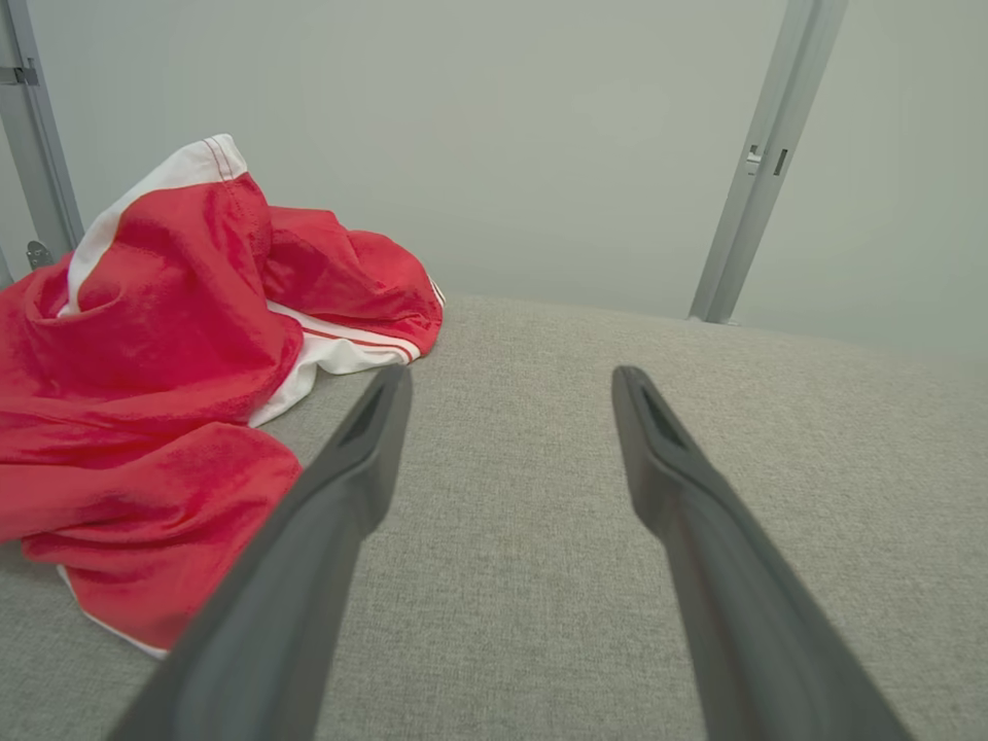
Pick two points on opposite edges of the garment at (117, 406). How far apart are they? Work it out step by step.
Actual span ≈ 23.3 cm
Opposite edges: (0, 542), (291, 208)
Apparent span = √((291 − 0)² + (542 − 208)²) = 443 px
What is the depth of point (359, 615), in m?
0.199
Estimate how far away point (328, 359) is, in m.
0.319
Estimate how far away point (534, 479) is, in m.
0.266
